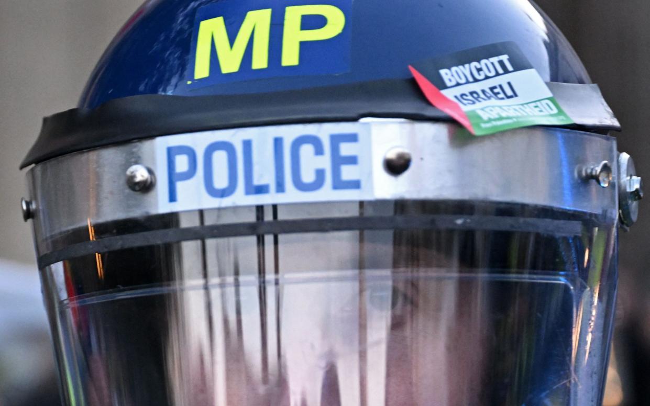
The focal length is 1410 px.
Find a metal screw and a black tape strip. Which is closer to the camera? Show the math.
Metal screw: at (628, 191), depth ~ 66.5 cm
Black tape strip: at (256, 112), depth ~ 58.6 cm
Depths: 58.6 < 66.5
Closer: black tape strip
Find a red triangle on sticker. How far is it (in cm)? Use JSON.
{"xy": [441, 100], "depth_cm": 59.0}
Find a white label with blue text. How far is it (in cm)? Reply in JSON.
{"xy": [264, 166], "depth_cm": 58.0}
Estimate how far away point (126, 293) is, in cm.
61.1
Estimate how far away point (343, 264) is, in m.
0.585
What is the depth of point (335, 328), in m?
0.586
